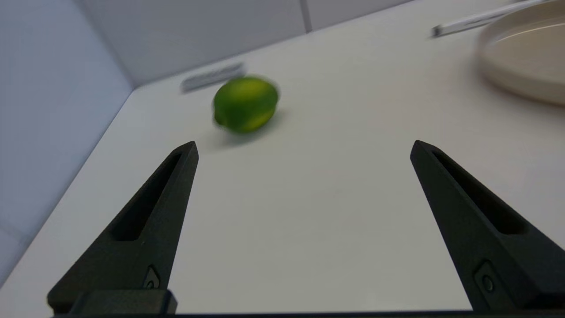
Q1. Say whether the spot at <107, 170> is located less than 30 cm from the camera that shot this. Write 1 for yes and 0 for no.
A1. 0

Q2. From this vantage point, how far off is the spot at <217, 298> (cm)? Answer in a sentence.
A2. Measured from the camera, the spot at <217, 298> is 21.0 cm away.

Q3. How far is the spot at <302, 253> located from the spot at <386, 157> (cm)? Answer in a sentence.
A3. The straight-line distance between the spot at <302, 253> and the spot at <386, 157> is 12.3 cm.

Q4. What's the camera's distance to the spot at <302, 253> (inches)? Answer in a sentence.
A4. Seen from the camera, the spot at <302, 253> lies at a depth of 8.6 in.

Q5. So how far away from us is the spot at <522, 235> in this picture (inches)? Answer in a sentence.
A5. The camera is separated from the spot at <522, 235> by 2.8 in.

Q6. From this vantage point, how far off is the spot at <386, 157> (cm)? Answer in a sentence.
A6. From where the picture was taken, the spot at <386, 157> is about 27.1 cm away.

